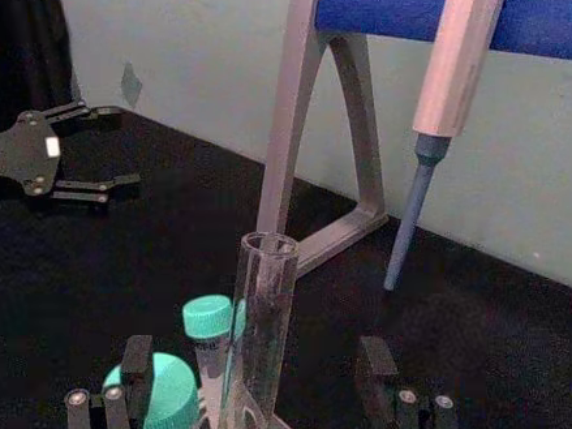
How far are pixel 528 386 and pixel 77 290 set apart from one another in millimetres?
345

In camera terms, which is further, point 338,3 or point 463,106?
point 338,3

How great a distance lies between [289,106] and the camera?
36.9 cm

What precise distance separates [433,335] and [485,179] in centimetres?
14.9

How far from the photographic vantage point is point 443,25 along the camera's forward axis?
25.8cm

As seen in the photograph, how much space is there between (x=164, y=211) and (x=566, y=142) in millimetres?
372

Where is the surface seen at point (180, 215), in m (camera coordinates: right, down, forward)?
(-0.112, 0.001, 0.537)

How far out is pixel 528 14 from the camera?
25.9cm

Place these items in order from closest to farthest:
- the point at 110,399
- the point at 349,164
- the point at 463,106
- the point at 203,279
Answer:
the point at 110,399, the point at 463,106, the point at 203,279, the point at 349,164

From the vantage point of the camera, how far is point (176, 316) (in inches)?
15.81

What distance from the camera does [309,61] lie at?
1.181 feet

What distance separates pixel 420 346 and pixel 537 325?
9.0 centimetres

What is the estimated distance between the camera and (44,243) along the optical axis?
0.493m

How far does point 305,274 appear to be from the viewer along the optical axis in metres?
0.449

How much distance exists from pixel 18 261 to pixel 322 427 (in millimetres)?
323

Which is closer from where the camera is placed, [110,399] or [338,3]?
[110,399]

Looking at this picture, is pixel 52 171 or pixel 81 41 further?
pixel 81 41

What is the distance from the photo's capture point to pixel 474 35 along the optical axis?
10.06 inches

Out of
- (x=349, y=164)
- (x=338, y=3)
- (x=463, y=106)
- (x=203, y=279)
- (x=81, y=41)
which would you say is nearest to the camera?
(x=463, y=106)

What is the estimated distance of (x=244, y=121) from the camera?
0.655 meters

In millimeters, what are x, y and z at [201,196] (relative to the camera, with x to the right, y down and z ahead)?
(-96, -21, 575)

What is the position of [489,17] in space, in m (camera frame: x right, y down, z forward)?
(0.098, -0.096, 0.255)

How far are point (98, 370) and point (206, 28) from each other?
1.458ft
